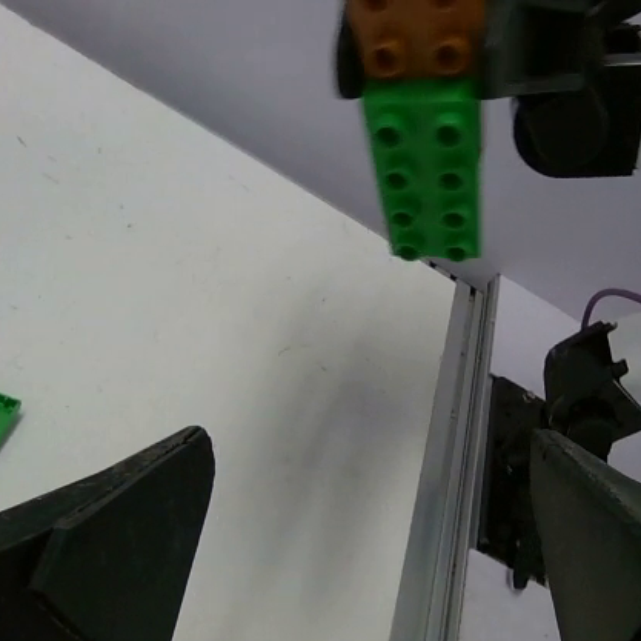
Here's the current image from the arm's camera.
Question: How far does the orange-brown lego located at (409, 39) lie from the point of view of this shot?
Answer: 148 mm from the camera.

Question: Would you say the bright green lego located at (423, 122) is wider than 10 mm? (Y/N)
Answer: Y

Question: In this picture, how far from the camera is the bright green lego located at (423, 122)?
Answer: Depth: 158 mm.

